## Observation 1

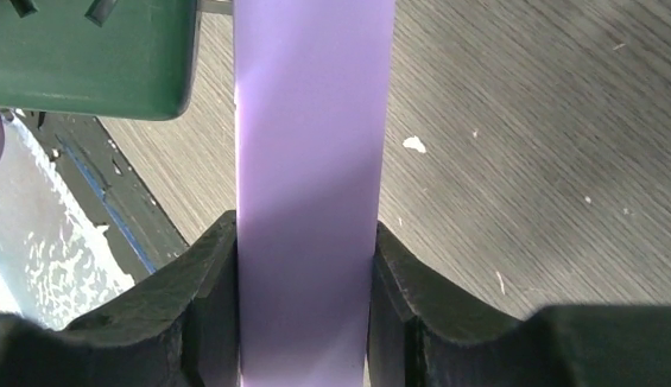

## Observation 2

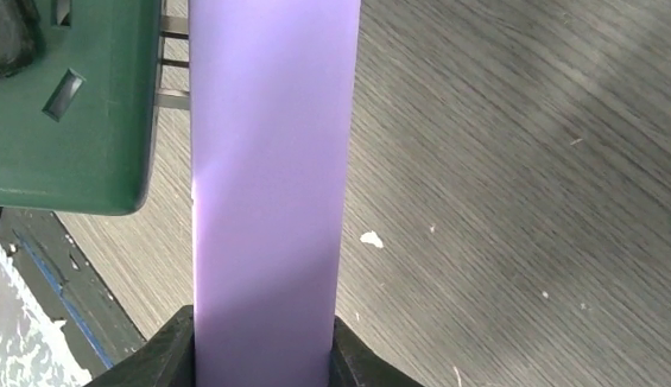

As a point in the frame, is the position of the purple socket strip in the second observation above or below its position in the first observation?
Below

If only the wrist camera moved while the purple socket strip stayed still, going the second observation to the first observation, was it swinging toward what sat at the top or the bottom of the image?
The bottom

